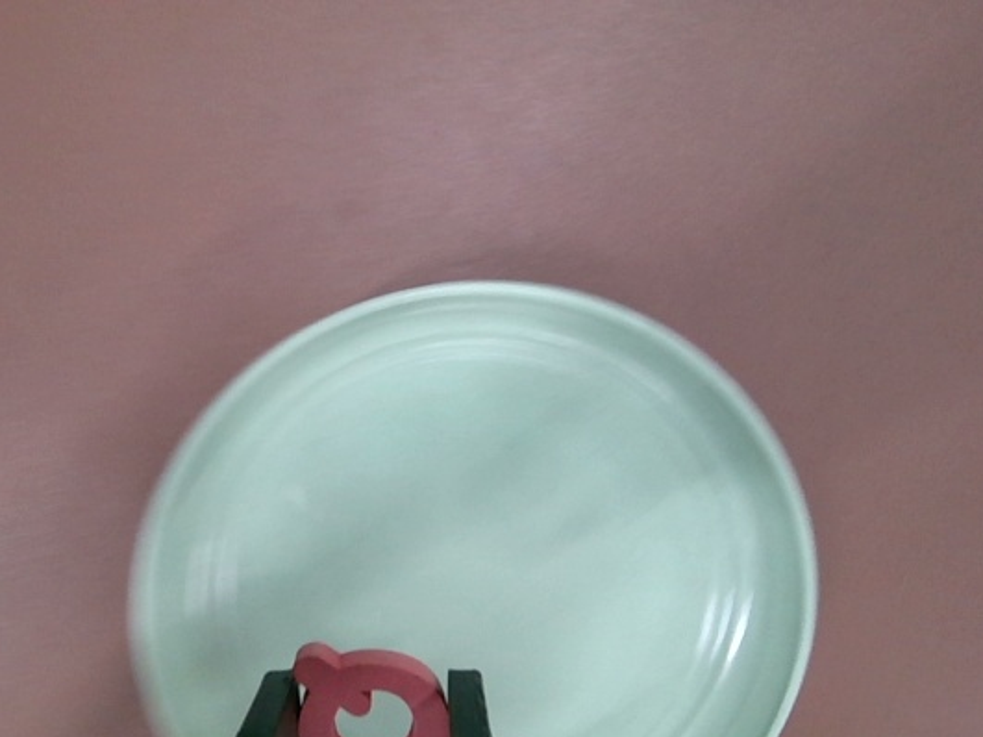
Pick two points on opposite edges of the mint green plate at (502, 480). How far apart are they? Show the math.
True size ≈ 18.8 cm
Edge pixels: (153, 498), (813, 565)
Size in pixels = √((813 − 153)² + (565 − 498)²) = 663 px
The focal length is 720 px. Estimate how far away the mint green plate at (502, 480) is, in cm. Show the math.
Depth = focal length × true size / size in pixels = 720 × 18.8 / 663 = 20.4 cm
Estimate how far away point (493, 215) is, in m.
0.210
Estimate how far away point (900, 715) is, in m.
0.246
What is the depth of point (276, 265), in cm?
21.2
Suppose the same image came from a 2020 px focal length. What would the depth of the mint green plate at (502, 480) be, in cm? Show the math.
Depth = focal length × true size / size in pixels = 2020 × 18.8 / 663 = 57.3 cm
